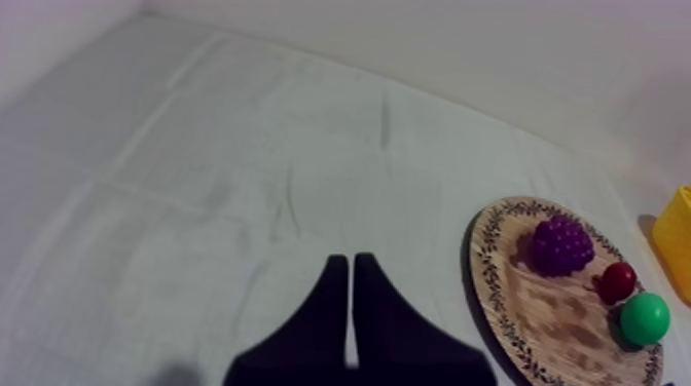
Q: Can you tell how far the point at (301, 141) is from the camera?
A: In this image, the depth of the point at (301, 141) is roughly 46.7 centimeters.
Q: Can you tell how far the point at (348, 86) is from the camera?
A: In this image, the depth of the point at (348, 86) is roughly 59.3 centimeters.
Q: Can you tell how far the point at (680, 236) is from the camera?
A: In this image, the depth of the point at (680, 236) is roughly 49.4 centimeters.
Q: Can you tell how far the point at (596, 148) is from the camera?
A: In this image, the depth of the point at (596, 148) is roughly 68.5 centimeters.
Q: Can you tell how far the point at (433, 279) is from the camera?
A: In this image, the depth of the point at (433, 279) is roughly 36.9 centimeters.
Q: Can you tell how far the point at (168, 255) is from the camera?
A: In this image, the depth of the point at (168, 255) is roughly 31.7 centimeters.
